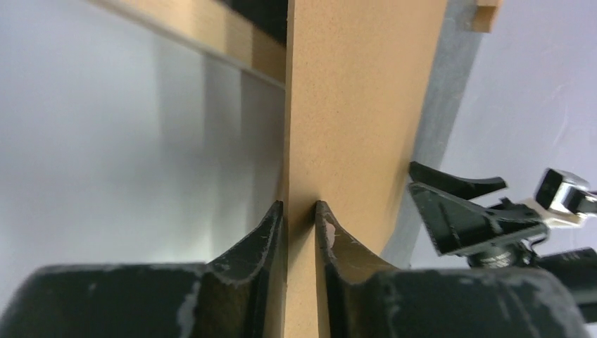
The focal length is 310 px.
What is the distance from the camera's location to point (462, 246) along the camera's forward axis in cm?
30.8

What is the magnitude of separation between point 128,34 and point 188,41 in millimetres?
19

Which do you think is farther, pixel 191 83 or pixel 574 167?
pixel 574 167

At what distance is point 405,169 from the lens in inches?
14.77

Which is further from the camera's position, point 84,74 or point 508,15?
point 508,15

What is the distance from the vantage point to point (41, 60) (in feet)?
0.271

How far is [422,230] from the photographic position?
0.656 metres

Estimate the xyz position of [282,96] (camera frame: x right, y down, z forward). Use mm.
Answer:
(-11, -40, 167)

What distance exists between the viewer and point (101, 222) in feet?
0.359

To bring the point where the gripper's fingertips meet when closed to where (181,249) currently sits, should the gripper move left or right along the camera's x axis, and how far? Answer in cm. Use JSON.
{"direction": "left", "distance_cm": 5.5}

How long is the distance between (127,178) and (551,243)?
0.680 m

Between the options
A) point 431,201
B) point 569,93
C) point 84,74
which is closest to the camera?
point 84,74

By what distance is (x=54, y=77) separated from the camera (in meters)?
0.086

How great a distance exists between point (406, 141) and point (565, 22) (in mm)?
411

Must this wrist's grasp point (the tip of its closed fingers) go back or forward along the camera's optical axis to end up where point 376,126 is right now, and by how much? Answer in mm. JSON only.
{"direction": "forward", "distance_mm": 69}

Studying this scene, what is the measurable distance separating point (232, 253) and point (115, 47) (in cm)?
7.4

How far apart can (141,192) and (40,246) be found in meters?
0.034

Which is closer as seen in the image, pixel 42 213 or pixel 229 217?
pixel 42 213

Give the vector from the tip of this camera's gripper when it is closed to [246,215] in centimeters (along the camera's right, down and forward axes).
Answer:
(-3.0, 0.8, 2.4)

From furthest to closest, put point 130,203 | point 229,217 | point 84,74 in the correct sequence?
point 229,217
point 130,203
point 84,74

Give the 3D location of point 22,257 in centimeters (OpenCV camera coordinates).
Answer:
(-8.7, 2.7, 9.3)

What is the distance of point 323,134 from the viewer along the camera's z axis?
14.3 cm

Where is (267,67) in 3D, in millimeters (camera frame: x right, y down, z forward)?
(-16, -45, 133)

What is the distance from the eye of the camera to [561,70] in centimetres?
50.4

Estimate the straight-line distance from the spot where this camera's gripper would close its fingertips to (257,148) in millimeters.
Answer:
40

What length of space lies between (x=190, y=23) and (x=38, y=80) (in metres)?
0.047

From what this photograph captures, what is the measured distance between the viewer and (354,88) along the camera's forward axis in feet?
0.537
